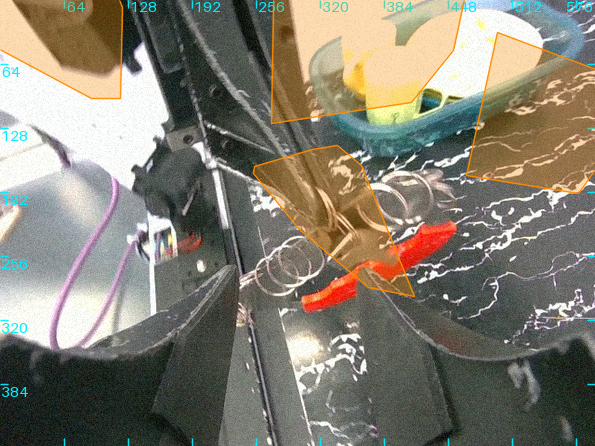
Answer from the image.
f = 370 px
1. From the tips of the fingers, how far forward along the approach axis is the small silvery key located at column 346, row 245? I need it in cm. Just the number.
1.5
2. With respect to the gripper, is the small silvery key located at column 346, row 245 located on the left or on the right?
right
